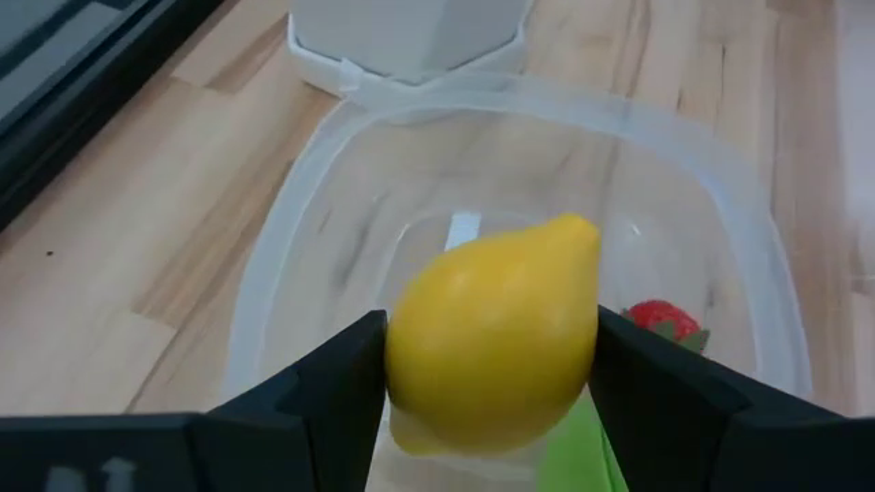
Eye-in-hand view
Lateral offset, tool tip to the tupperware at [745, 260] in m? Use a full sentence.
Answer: The side-to-side move that centers the gripper on the tupperware at [745, 260] is 0.097 metres right.
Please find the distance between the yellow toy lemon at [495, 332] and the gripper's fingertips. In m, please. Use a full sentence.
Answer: The straight-line distance between the gripper tips and the yellow toy lemon at [495, 332] is 0.030 metres.
